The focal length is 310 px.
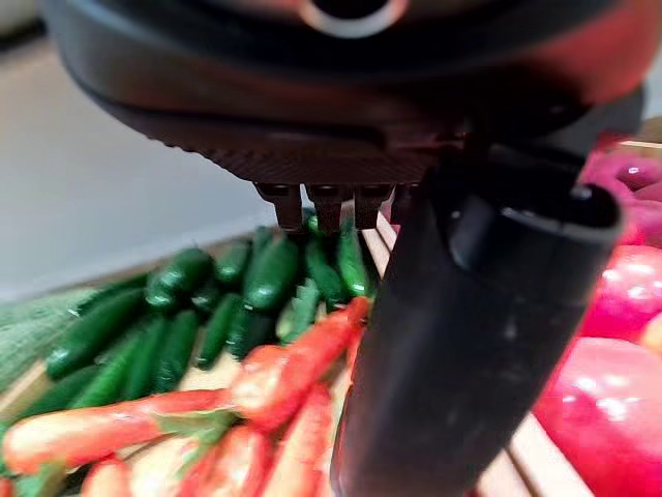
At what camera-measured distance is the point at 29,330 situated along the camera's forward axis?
1.117 feet

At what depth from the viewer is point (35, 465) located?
0.200m

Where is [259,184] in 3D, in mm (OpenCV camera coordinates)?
(-34, -29, 121)

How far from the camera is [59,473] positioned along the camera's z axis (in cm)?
20.2

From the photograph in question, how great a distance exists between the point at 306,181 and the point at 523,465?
0.403 feet

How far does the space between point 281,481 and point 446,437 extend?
0.437 ft

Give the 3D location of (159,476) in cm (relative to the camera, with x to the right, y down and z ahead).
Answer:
(-11.2, 12.9, 18.8)

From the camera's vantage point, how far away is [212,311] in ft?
1.183

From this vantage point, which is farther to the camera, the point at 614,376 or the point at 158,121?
the point at 614,376

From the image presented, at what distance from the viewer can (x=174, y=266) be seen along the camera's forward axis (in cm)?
38.5

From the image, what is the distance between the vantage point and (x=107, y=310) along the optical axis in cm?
36.3

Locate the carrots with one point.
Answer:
(290, 373)

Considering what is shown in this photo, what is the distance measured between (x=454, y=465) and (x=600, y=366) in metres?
0.105

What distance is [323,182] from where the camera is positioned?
0.091 meters

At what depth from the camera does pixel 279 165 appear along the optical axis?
7.8cm

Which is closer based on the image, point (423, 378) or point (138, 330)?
point (423, 378)

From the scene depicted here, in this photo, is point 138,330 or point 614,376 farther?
point 138,330

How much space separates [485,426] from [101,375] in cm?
35.2
